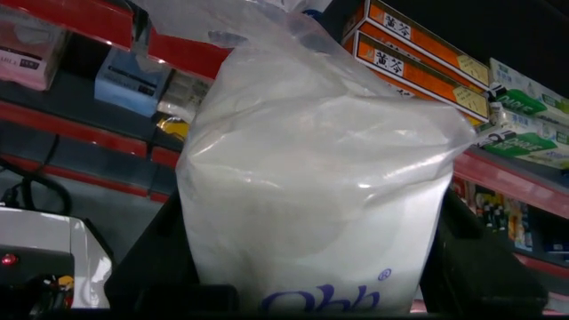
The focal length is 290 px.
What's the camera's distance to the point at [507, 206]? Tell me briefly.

From the viewpoint of this photo, the point at [507, 206] is 100cm away.

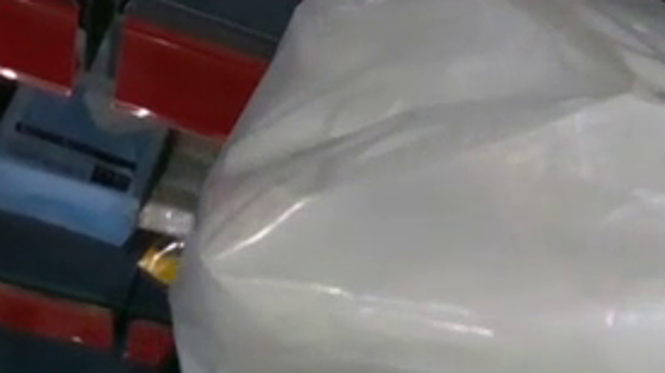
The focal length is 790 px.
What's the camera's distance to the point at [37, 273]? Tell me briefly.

From the viewpoint of this photo, the point at [37, 273] is 69cm away.

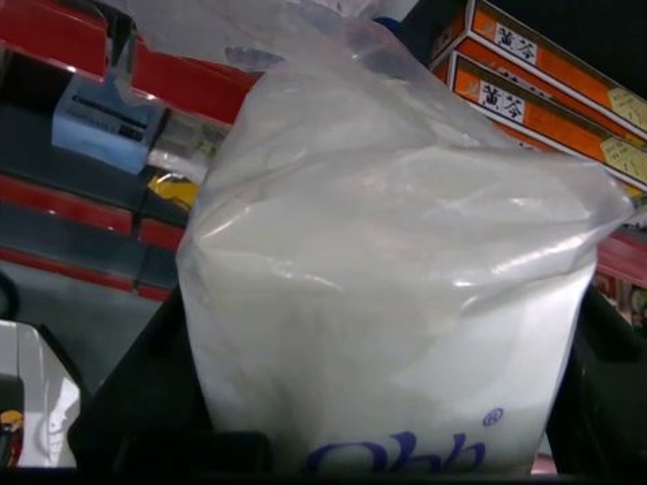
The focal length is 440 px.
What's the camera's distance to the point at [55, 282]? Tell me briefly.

From the viewpoint of this photo, the point at [55, 282] is 98cm away.

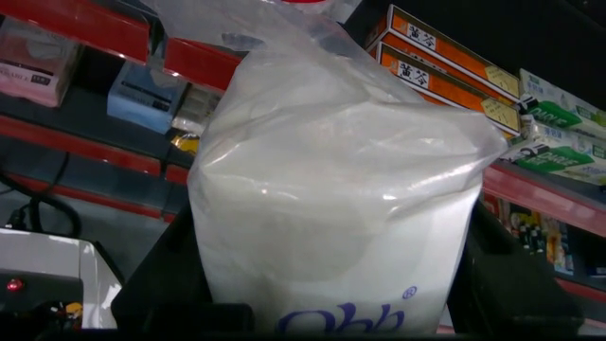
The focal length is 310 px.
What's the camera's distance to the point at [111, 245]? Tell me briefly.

From the viewpoint of this photo, the point at [111, 245] is 95cm away.

